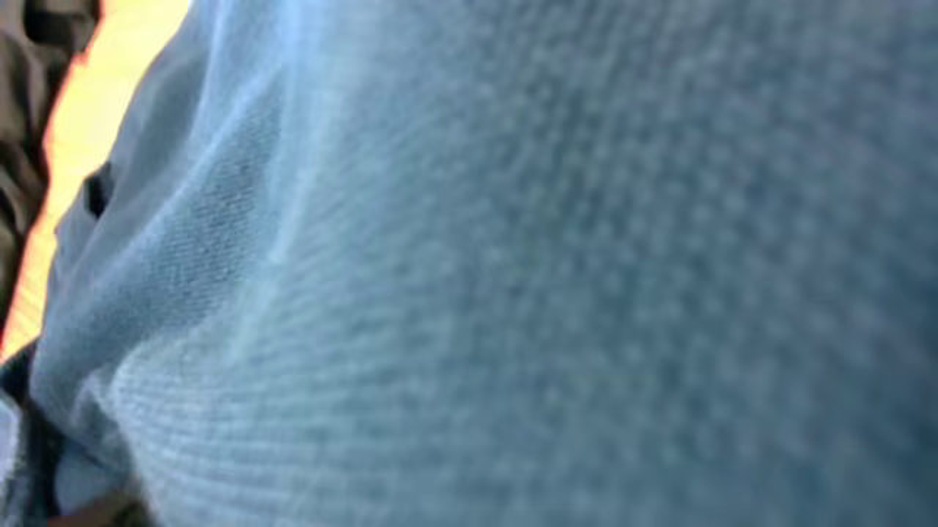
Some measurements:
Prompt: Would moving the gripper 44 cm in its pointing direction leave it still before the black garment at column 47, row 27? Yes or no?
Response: No

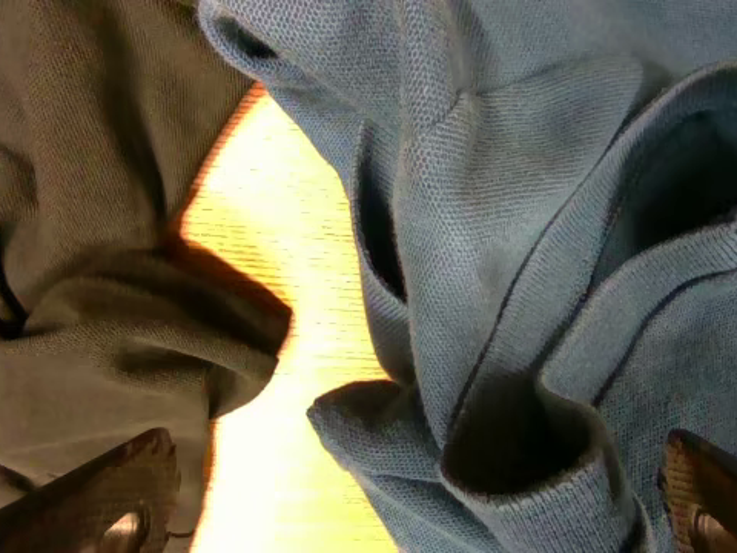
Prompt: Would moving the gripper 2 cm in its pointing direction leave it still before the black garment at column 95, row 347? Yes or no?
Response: Yes

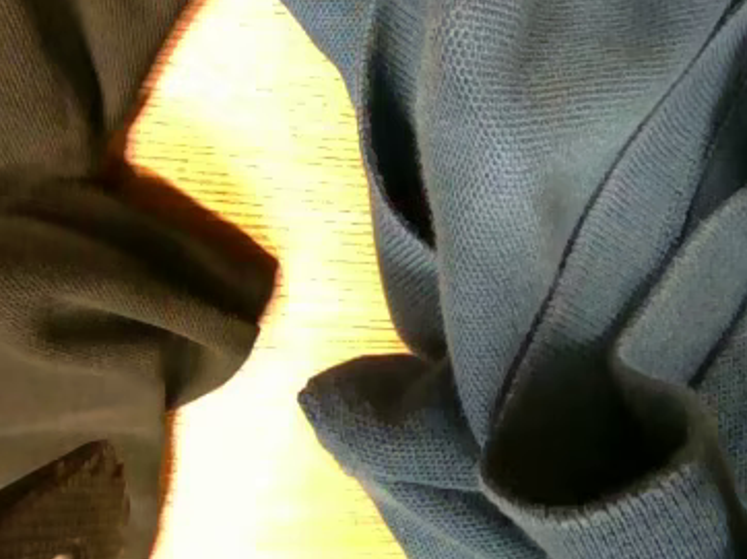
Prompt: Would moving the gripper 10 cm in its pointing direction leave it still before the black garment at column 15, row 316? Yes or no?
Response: No

